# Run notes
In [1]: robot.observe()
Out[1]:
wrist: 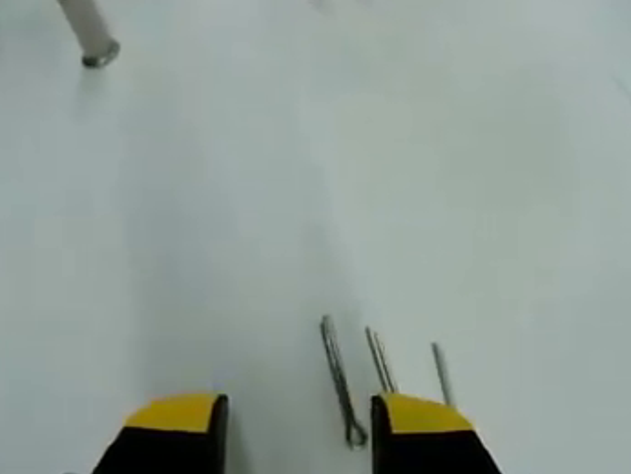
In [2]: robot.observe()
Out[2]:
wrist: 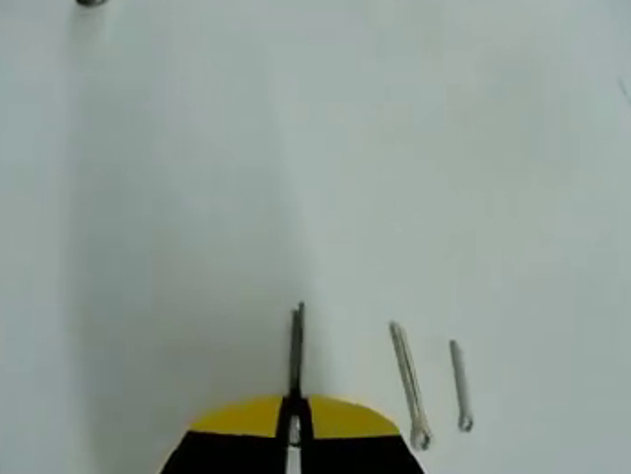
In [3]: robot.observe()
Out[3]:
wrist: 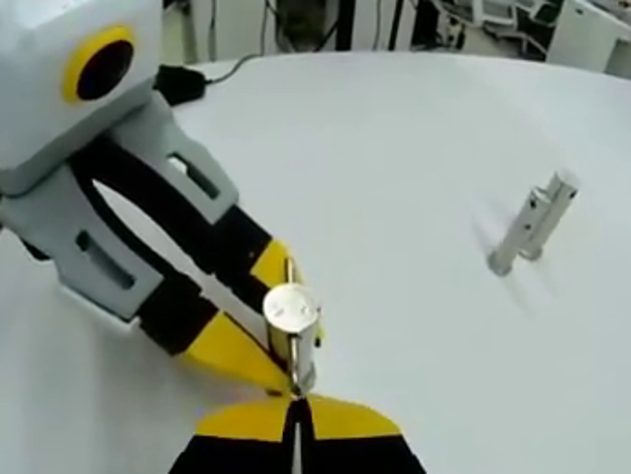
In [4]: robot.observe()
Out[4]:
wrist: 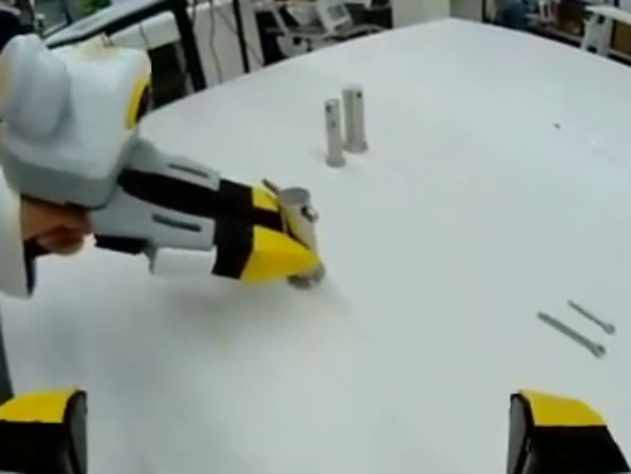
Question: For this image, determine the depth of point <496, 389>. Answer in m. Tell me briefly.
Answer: The depth is 0.181 metres.

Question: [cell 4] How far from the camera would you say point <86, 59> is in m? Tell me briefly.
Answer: Its depth is about 0.138 metres.

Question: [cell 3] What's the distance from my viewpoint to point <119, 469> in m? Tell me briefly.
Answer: It's roughly 0.134 metres from the lens.

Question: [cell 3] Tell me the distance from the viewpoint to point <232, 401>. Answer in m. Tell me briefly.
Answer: Looks like 0.165 metres.

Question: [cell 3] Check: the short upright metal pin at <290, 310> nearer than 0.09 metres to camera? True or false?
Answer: false

